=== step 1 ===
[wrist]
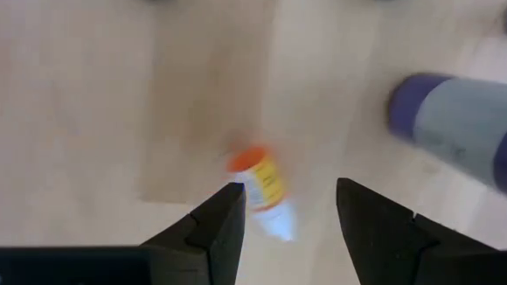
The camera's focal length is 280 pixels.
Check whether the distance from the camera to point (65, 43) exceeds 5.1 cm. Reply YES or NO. YES.
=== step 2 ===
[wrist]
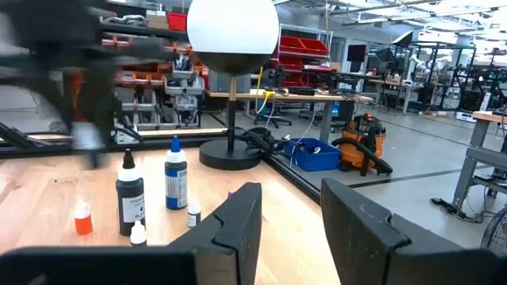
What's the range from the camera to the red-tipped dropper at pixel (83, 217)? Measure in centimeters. 39.2 cm.
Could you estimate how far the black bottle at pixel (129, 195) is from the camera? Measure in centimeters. 38.4 cm.
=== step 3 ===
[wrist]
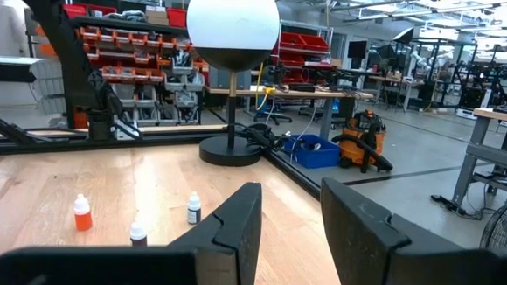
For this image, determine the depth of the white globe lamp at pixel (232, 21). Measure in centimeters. 55.5 cm.
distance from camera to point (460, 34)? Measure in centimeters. 511.8 cm.
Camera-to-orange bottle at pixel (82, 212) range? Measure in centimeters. 39.1 cm.
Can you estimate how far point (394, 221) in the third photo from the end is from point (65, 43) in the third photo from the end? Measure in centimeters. 12.2 cm.
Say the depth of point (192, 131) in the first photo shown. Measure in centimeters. 11.8 cm.
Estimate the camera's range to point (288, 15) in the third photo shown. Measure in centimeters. 526.7 cm.
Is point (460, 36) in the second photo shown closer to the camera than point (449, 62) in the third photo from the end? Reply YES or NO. NO.
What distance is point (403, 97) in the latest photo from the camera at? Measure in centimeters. 527.1 cm.
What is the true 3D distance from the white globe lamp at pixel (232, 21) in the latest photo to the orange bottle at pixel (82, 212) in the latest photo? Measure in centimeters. 41.7 cm.
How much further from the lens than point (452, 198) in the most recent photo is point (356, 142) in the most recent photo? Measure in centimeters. 60.9 cm.
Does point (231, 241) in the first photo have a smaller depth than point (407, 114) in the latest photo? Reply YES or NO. YES.
